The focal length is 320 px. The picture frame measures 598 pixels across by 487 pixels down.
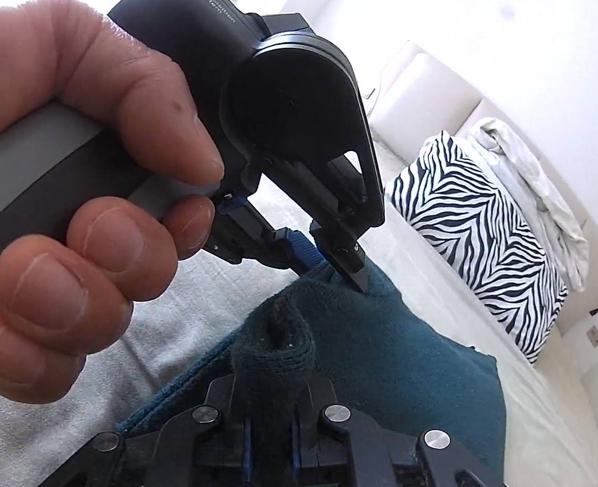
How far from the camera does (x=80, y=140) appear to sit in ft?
0.208

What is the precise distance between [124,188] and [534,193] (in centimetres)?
100.9

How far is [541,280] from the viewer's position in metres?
0.644

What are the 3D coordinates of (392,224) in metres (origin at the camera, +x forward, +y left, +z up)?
(0.564, -0.167, 0.035)

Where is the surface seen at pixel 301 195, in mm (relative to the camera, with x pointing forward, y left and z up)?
(140, -1, 21)

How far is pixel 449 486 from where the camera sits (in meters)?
0.048

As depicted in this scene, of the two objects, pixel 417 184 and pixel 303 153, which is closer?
pixel 303 153

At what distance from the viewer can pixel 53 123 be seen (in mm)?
58

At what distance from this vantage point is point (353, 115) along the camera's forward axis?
106 millimetres

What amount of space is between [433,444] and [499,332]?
24.84 inches

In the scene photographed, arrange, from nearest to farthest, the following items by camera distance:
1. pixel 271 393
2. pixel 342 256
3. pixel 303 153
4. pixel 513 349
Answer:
1. pixel 271 393
2. pixel 303 153
3. pixel 342 256
4. pixel 513 349

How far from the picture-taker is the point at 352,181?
0.480 feet

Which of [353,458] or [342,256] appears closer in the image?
[353,458]

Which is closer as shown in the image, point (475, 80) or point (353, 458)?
point (353, 458)

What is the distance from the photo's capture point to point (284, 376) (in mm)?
80

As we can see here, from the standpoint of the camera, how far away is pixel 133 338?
0.139 metres

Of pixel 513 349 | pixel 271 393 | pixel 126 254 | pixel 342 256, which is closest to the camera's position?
pixel 126 254

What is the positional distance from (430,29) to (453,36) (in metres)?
0.143

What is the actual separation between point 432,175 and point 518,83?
4.520 feet

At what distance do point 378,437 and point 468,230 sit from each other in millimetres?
714

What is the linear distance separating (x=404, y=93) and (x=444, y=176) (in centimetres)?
111.0

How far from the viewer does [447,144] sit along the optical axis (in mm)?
739

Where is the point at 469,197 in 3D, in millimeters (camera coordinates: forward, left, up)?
(688, -402, 113)
